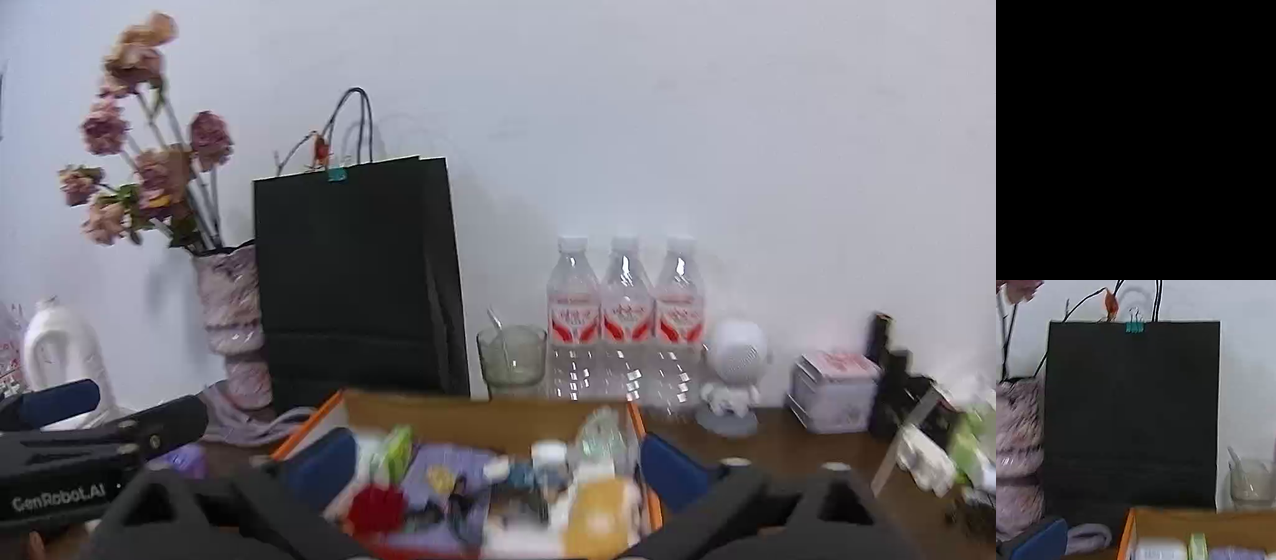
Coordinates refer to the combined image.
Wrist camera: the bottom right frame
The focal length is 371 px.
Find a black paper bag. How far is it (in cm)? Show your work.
Pixel: (1133, 413)
Edge pixels: (1127, 508), (1132, 324)
Apparent size = sqrt((1132 - 1127)^2 + (508 - 324)^2) = 184 px
Real size: about 26.2 cm
Distance from the camera = focal length * real size / apparent size = 371 * 26.2 / 184 = 52.8 cm
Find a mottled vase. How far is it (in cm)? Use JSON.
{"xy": [1006, 442], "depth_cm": 50.8}
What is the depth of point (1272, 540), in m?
0.495
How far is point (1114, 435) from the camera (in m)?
0.509
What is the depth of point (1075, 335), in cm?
49.4
